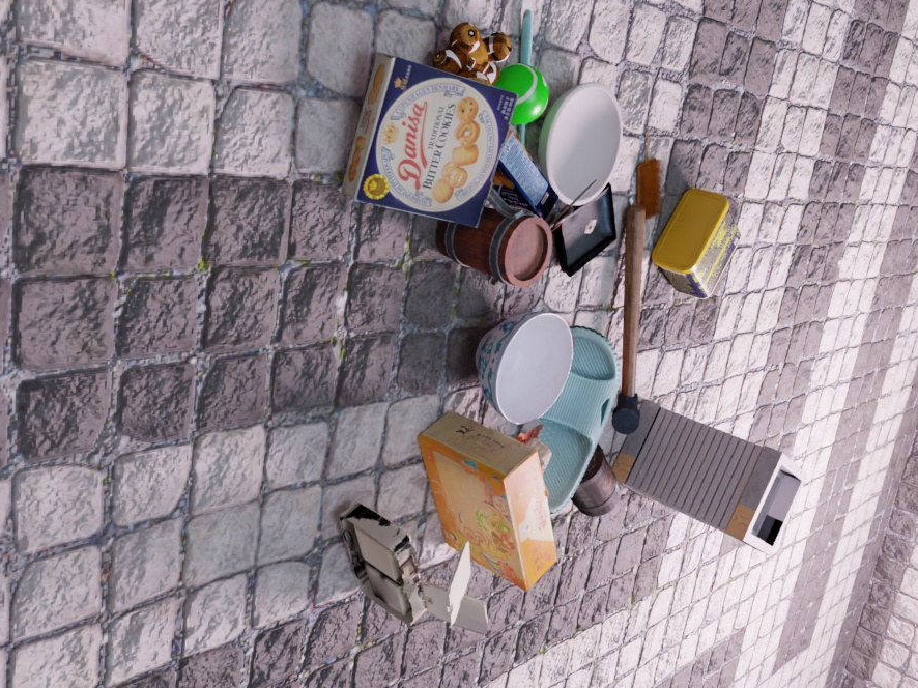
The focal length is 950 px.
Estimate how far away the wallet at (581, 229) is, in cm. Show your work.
Opposite edges: (609, 183), (568, 275)
Physical size across the line of sight ~ 13.3 cm
Size in pixels = sqrt((609 - 568)**2 + (275 - 183)**2) = 101 px
Depth = focal length * physical size / size in pixels = 950 * 13.3 / 101 = 125.1 cm
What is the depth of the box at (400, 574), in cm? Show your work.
Opposite edges: (342, 514), (485, 634)
Physical size across the line of sight ~ 21.4 cm
Size in pixels = sqrt((485 - 342)**2 + (634 - 514)**2) = 187 px
Depth = focal length * physical size / size in pixels = 950 * 21.4 / 187 = 108.7 cm
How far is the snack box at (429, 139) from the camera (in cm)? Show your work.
Opposite edges: (447, 72), (409, 213)
Physical size across the line of sight ~ 14.6 cm
Size in pixels = sqrt((447 - 409)**2 + (213 - 72)**2) = 146 px
Depth = focal length * physical size / size in pixels = 950 * 14.6 / 146 = 95.0 cm
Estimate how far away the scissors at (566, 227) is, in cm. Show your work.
Opposite edges: (489, 201), (609, 201)
Physical size across the line of sight ~ 14.2 cm
Size in pixels = 609 - 489 = 120 px
Depth = focal length * physical size / size in pixels = 950 * 14.2 / 120 = 112.4 cm
